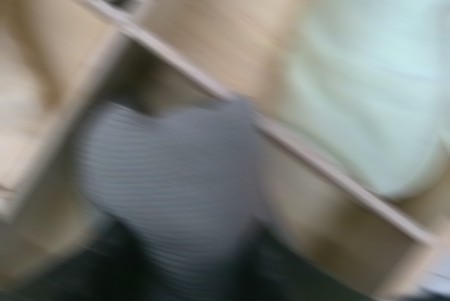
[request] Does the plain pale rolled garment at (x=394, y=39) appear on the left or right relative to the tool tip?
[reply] right
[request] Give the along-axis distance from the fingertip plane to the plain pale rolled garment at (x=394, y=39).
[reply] 25 millimetres
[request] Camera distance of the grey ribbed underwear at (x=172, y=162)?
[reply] 121 millimetres
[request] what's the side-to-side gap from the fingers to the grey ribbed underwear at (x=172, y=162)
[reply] left by 4 millimetres
